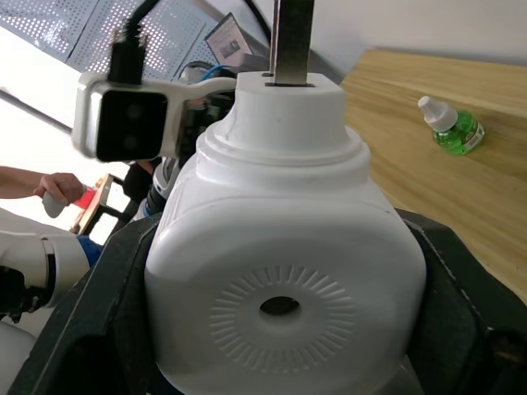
Question: the depth at the white cap at column 440, row 117?
Answer: The depth is 16.2 inches.

Question: the depth at the bottle at column 459, row 132?
Answer: The depth is 16.6 inches.

Question: Please estimate the real-world length of the white cap at column 440, row 117, taking its longest visible dimension.
Answer: That's around 1.9 inches.

Question: the bottle at column 459, row 132 how wide
Answer: About 1.8 inches, judging by the image.

